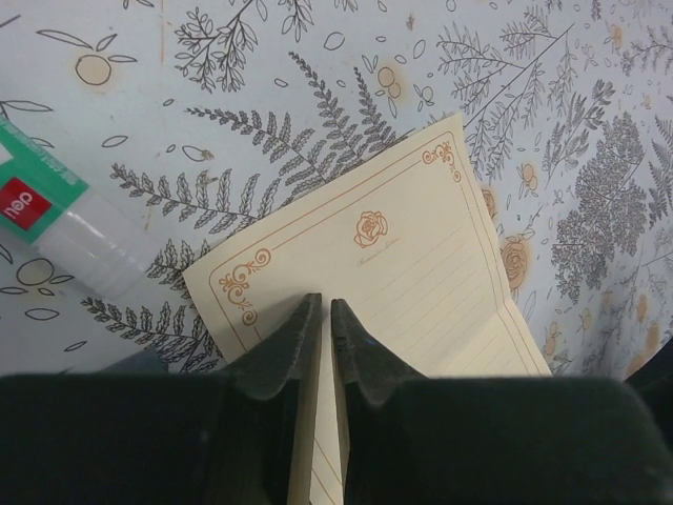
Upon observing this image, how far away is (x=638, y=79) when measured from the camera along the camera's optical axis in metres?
0.302

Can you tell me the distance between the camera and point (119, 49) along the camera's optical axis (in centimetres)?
11.3

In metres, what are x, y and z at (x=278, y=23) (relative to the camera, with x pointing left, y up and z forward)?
(0.017, 0.079, 0.139)

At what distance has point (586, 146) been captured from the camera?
0.863 feet

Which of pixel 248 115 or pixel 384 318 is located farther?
pixel 384 318

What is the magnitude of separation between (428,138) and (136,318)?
137mm

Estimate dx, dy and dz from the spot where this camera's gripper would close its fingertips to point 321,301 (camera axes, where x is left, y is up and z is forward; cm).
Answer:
(0.1, 0.1, 0.3)

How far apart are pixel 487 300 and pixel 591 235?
11.8 centimetres

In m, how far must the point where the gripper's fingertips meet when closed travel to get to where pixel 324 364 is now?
0.025

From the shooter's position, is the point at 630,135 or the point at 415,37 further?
the point at 630,135

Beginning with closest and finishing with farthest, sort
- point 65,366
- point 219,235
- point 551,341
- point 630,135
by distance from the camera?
1. point 65,366
2. point 219,235
3. point 551,341
4. point 630,135

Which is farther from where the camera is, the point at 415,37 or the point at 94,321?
the point at 415,37

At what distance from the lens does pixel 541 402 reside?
0.032m

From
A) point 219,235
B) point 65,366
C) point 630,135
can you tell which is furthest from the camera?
point 630,135

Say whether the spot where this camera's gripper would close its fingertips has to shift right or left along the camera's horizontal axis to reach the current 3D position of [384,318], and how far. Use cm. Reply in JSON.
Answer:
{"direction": "right", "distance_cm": 2.5}

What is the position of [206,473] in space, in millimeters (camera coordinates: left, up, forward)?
(11, -19, 37)

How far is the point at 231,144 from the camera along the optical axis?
13.3 cm

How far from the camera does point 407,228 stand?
177mm

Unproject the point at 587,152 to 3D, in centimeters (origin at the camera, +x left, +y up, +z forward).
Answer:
(-16.8, 6.7, 26.4)

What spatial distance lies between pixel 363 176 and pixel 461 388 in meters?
0.136

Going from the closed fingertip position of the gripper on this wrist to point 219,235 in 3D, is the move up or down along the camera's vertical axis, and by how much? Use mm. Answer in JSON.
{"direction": "up", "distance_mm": 25}

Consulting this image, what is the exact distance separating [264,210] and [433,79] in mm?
102

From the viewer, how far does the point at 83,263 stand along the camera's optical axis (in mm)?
97

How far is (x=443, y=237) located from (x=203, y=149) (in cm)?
11.4

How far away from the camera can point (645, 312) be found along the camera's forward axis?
0.332 m

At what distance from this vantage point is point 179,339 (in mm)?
127

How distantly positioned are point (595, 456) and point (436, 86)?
0.181 m
